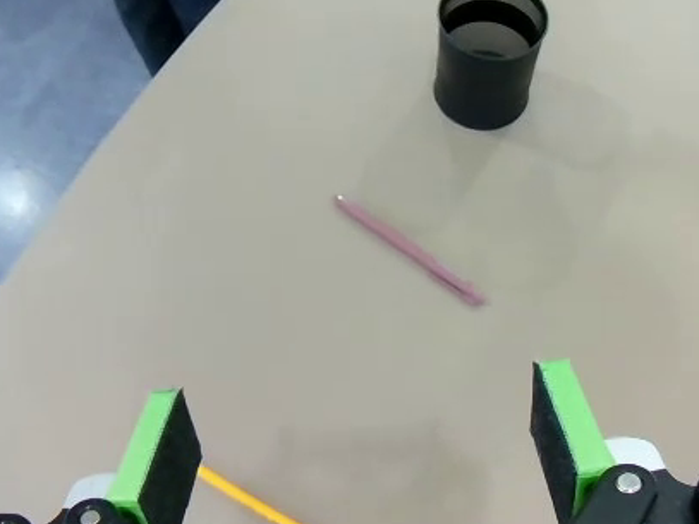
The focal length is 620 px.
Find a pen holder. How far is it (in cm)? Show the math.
Location: (493, 21)
Endpoints: (440, 50), (536, 54)
Span in pixels = sqrt((536 - 440)^2 + (54 - 50)^2) = 96 px
Real span ≈ 7.1 cm
Depth = focal length * real span / span in pixels = 620 * 7.1 / 96 = 45.9 cm
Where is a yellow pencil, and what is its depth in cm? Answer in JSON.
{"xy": [218, 481], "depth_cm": 41.4}
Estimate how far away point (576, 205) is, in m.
0.478
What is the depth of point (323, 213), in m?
0.496
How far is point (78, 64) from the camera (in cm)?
182.3
